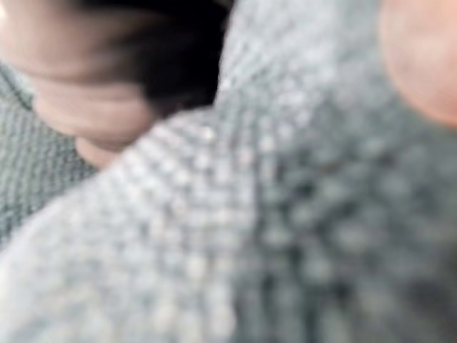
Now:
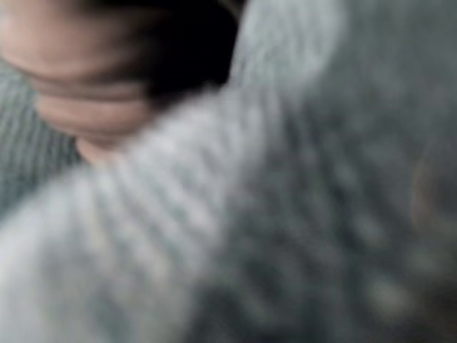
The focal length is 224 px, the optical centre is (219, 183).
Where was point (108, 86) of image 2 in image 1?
on the gripper
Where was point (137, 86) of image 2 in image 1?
on the gripper
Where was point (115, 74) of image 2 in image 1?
on the gripper
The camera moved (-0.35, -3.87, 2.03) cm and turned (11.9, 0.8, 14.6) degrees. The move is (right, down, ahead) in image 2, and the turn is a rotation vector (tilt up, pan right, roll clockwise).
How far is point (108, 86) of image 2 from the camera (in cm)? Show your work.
In image 1: it moves with the camera, so can't triangulate
Depth by eye: about 4.7 cm
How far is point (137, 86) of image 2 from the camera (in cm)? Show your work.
In image 1: it moves with the camera, so can't triangulate
Depth by eye: about 4.7 cm
